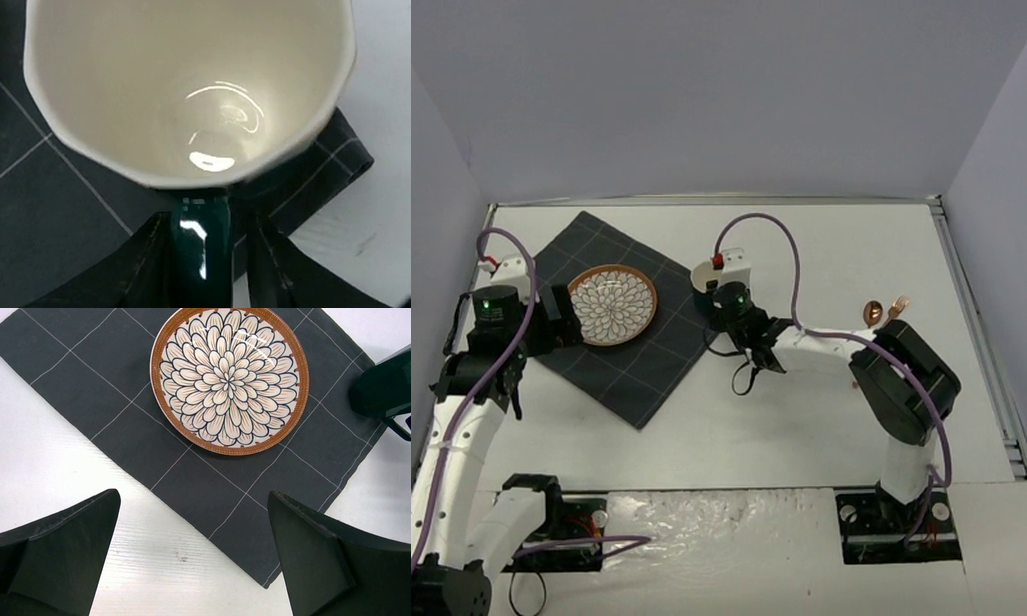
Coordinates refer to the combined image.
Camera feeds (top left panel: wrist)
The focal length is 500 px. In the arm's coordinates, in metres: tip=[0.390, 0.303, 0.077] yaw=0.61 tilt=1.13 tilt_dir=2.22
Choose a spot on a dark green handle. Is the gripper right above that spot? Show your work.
Dark green handle: pixel (201, 257)
Where the gripper would land: (208, 223)
Error right in the picture ≈ 0.001 m
Error up in the picture ≈ -0.013 m
Picture right, in the arm's axes = (cos(yaw), sin(yaw)) = (cos(0.61), sin(0.61)) = (0.820, 0.573)
Picture up, in the arm's axes = (-sin(yaw), cos(yaw)) = (-0.573, 0.820)
Move = error right × picture right + error up × picture up = 0.001 × (0.820, 0.573) + (-0.013) × (-0.573, 0.820) = (0.008, -0.010) m
Goal = tip + move = (0.390, 0.303) + (0.008, -0.010) = (0.398, 0.293) m
Length of the move = √(0.008² + (-0.010)²) = 0.013 m
Lined up (within 0.02 m)? 0.013 < 0.02, so yes
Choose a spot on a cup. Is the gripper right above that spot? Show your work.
Cup: pixel (187, 19)
Where the gripper would land: (208, 223)
Error right in the picture ≈ -0.005 m
Error up in the picture ≈ 0.059 m
Picture right, in the arm's axes = (cos(yaw), sin(yaw)) = (cos(0.61), sin(0.61)) = (0.820, 0.573)
Picture up, in the arm's axes = (-sin(yaw), cos(yaw)) = (-0.573, 0.820)
Move = error right × picture right + error up × picture up = -0.005 × (0.820, 0.573) + 0.059 × (-0.573, 0.820) = (-0.038, 0.046) m
Goal = tip + move = (0.390, 0.303) + (-0.038, 0.046) = (0.352, 0.349) m
Length of the move = √((-0.038)² + 0.046²) = 0.060 m
Lined up (within 0.02 m)? 0.060 ≥ 0.02, so no
